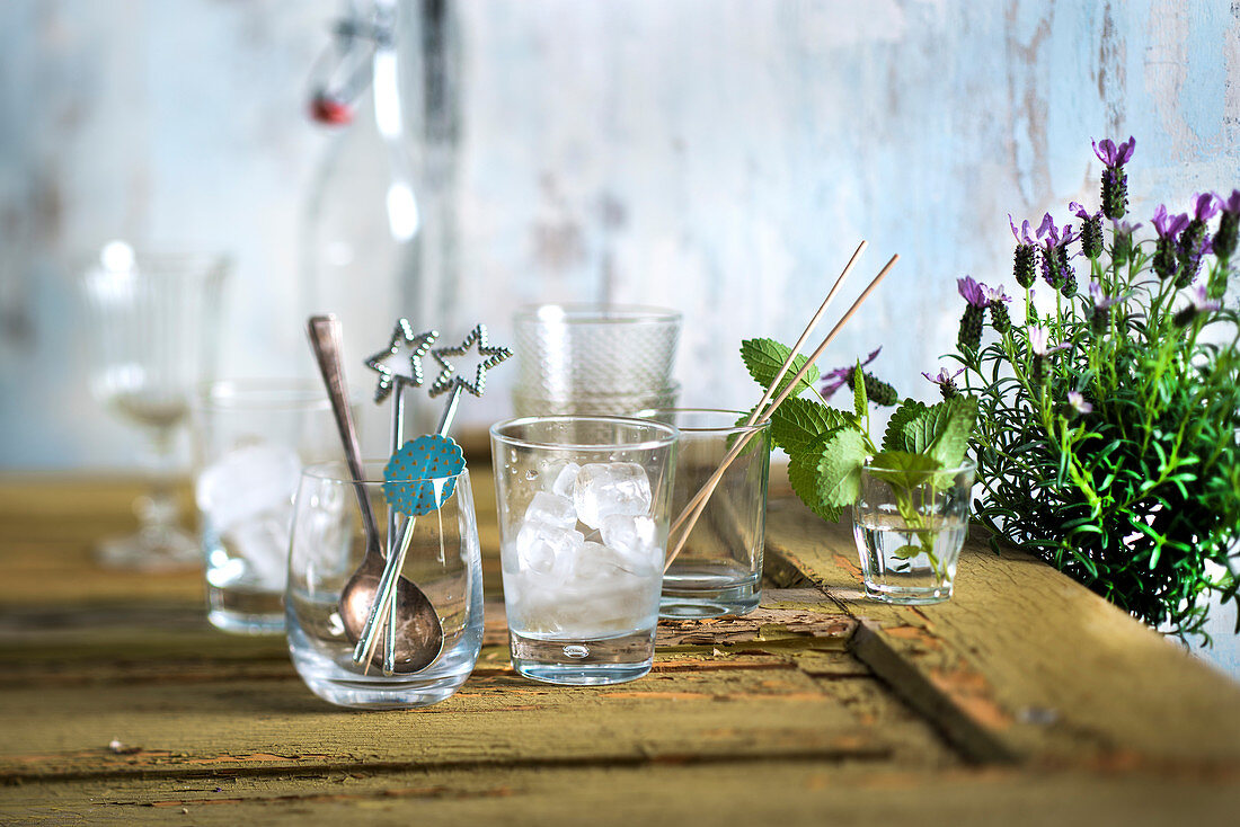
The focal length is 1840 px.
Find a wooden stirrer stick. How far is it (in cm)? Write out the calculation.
Position in the image: (765, 417)
Endpoints: (664, 570), (894, 256)
Size in pixels = √((894 − 664)² + (570 − 256)²) = 389 px
Actual size ≈ 15.0 cm
Distance = focal length × actual size / size in pixels = 1840 × 15.0 / 389 = 71.0 cm
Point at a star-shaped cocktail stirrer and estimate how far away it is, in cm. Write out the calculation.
Position in the image: (423, 481)
Endpoints: (361, 663), (478, 325)
Size in pixels = √((478 − 361)² + (663 − 325)²) = 358 px
Actual size ≈ 13.0 cm
Distance = focal length × actual size / size in pixels = 1840 × 13.0 / 358 = 66.8 cm
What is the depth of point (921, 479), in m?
0.700
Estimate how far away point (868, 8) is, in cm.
83.1
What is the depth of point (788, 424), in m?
0.743
